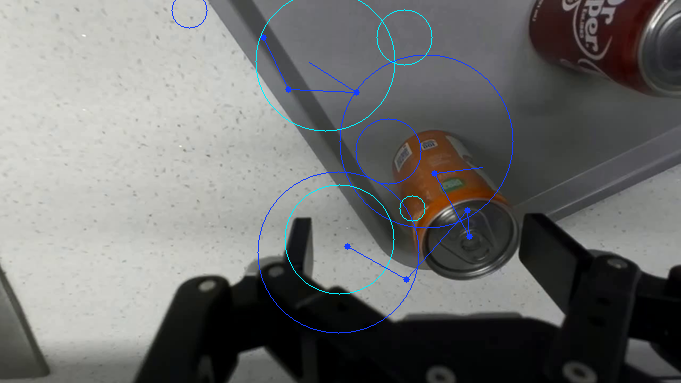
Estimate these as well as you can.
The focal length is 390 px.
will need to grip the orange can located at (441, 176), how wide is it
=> About 0.051 m, judging by the image.
